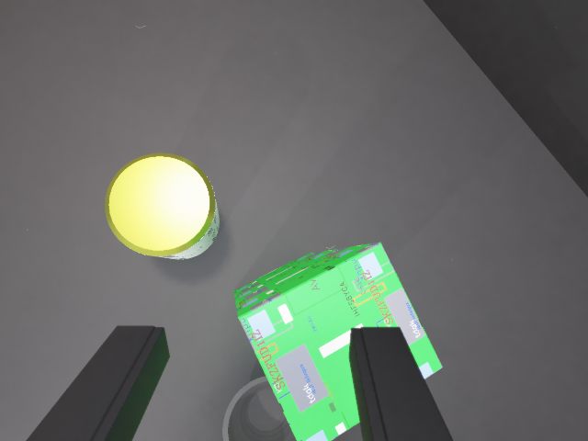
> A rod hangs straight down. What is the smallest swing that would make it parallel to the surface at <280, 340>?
Roughly 90°
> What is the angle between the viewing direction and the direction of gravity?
Roughly 13°
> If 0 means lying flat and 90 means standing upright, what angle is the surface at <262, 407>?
Roughly 0°
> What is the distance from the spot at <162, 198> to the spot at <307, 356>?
Roughly 146 mm
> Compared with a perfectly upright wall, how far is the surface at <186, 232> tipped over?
Roughly 90°
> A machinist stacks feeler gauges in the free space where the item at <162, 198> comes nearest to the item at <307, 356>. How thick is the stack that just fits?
Roughly 49 mm
